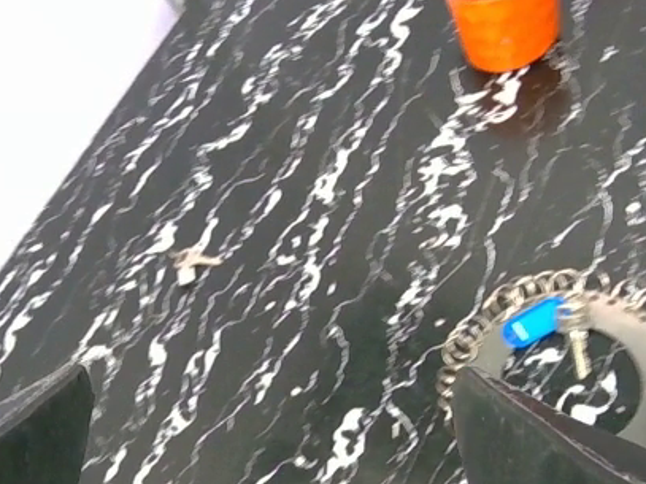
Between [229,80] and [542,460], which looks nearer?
[542,460]

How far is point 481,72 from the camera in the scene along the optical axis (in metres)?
0.61

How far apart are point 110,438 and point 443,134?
412mm

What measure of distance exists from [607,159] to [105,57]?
685mm

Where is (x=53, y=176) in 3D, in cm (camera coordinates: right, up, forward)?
(-36.5, 8.8, 82.5)

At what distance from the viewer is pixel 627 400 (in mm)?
398

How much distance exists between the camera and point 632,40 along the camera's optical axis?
55.9cm

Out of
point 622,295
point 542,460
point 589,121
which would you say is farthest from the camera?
point 589,121

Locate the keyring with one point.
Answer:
(534, 324)

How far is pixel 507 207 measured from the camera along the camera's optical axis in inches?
20.26

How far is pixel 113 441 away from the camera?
0.54 meters

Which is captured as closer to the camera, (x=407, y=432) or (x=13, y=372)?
(x=407, y=432)

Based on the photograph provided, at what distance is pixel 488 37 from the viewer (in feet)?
1.86

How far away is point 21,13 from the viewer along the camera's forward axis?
30.73 inches

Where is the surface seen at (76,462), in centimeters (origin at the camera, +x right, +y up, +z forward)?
(-5.4, -4.8, 12.9)

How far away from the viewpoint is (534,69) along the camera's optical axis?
1.918 ft

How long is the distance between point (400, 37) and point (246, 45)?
0.21 meters

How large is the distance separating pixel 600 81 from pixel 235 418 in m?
0.41
